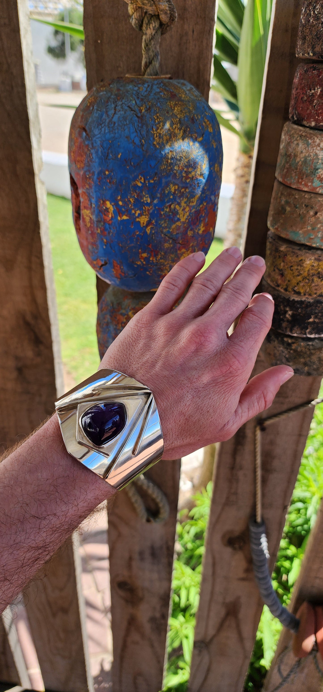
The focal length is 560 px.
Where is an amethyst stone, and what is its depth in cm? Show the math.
Location: (104, 422)
Opposite edges: (86, 436), (123, 405)
Size in the image = √((123 - 86)² + (436 - 405)²) = 48 px
Physical size ≈ 2.8 cm
Depth = focal length × physical size / size in the image = 560 × 2.8 / 48 = 32.7 cm
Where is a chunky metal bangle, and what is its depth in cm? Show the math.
Location: (112, 425)
Opposite edges: (83, 383), (141, 472)
Size in the image = √((141 - 83)² + (472 - 383)²) = 106 px
Physical size ≈ 6.2 cm
Depth = focal length × physical size / size in the image = 560 × 6.2 / 106 = 32.8 cm
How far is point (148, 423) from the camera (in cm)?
32.3
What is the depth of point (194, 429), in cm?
33.7
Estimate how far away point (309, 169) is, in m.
0.331
